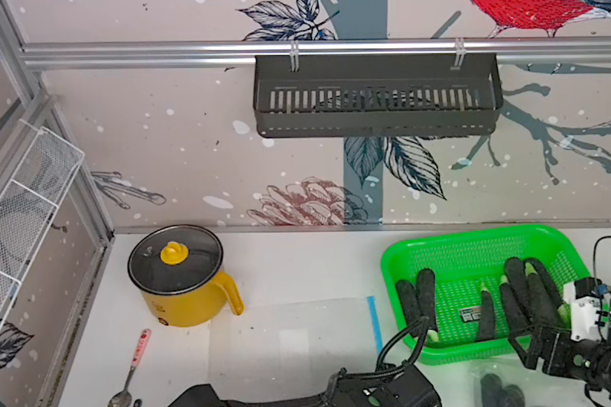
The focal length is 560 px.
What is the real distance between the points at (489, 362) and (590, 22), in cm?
60.2
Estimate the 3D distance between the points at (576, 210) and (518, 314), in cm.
35.9
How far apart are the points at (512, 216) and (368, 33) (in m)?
0.538
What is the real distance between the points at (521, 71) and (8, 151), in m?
0.873
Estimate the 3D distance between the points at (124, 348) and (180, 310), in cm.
13.0
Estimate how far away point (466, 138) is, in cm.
110.7
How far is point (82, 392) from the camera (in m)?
0.995
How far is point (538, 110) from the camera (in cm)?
106.9
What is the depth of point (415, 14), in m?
0.929
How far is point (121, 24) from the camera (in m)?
0.931
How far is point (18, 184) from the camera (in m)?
0.853
